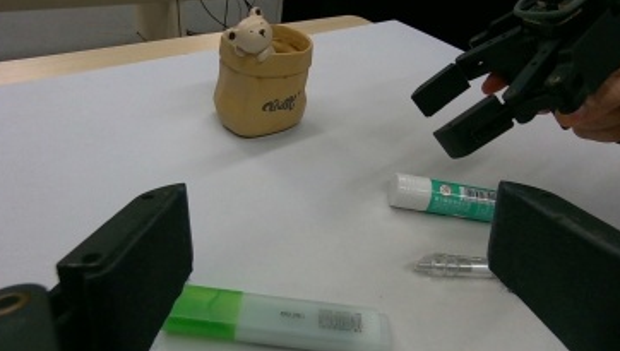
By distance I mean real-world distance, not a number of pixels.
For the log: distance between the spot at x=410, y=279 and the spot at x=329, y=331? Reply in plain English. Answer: A string stretched from the spot at x=410, y=279 to the spot at x=329, y=331 would measure 7.5 cm.
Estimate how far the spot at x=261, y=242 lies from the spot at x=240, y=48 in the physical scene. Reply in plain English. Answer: Taking depth into account, the spot at x=240, y=48 and the spot at x=261, y=242 are 14.3 cm apart.
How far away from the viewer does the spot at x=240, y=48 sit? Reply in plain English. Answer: In camera coordinates, the spot at x=240, y=48 has a depth of 27.6 cm.
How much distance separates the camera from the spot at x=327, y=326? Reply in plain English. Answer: The image puts the spot at x=327, y=326 at a depth of 19.3 cm.
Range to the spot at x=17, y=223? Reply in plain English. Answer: Along the camera's viewing axis, the spot at x=17, y=223 is 22.9 cm out.
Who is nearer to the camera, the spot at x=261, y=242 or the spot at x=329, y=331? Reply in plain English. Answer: Of the spot at x=261, y=242 and the spot at x=329, y=331, the one in front from the camera's view is the spot at x=329, y=331.
